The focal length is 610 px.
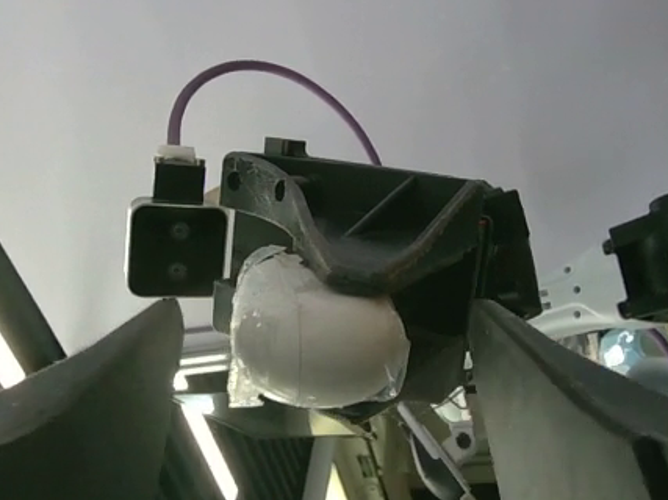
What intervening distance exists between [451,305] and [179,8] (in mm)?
586

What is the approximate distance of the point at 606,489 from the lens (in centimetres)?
7.8

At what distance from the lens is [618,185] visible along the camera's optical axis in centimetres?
72.6

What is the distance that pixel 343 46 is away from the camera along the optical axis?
67.7 cm

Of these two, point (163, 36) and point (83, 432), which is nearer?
point (83, 432)

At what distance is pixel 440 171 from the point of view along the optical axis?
29.30 inches

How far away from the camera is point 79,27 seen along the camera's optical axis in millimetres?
695

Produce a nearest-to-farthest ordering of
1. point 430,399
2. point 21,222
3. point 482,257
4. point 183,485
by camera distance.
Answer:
1. point 430,399
2. point 482,257
3. point 21,222
4. point 183,485

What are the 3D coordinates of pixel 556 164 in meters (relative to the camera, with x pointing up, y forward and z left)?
(0.102, 0.722, -0.264)

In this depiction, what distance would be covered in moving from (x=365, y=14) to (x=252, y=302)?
0.587 metres

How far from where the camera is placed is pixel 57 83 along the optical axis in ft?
2.407

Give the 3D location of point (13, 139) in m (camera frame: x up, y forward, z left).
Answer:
(0.143, 0.780, 0.414)

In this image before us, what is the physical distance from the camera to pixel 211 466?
334.2 centimetres

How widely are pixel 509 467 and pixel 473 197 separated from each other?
0.297 feet

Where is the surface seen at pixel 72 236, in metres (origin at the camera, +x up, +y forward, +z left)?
(0.019, 0.849, 0.364)

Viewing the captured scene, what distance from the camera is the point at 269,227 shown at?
0.790ft

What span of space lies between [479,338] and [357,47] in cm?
59.1

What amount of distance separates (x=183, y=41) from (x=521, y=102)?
39.3cm

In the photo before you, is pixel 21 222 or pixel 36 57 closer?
pixel 36 57

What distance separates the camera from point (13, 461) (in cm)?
7.0

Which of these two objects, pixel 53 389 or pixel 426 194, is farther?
pixel 426 194

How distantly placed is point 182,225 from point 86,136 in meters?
0.571

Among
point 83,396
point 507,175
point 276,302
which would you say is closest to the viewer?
point 83,396
